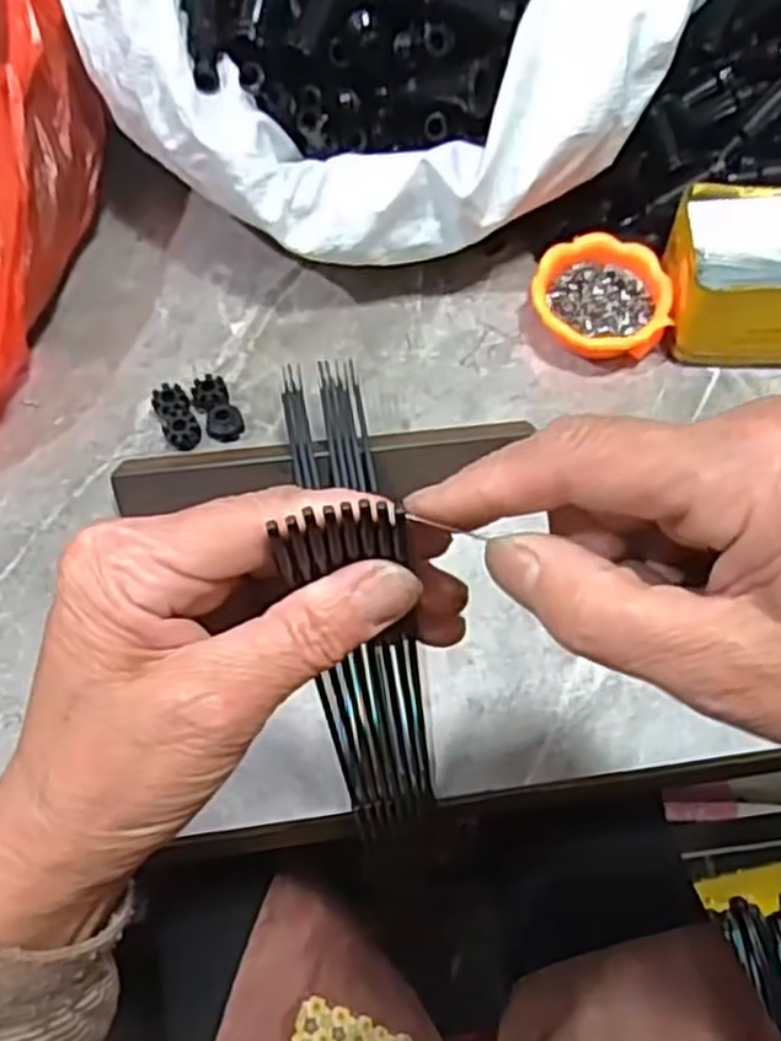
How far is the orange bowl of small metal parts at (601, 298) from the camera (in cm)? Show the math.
Endpoints: (530, 298), (673, 298)
Physical size ≈ 8.1 cm
Size in pixels = 673 - 530 = 143 px
Focal length ≈ 880 px
Distance = focal length · physical size / size in pixels = 880 · 8.1 / 143 = 49.8 cm
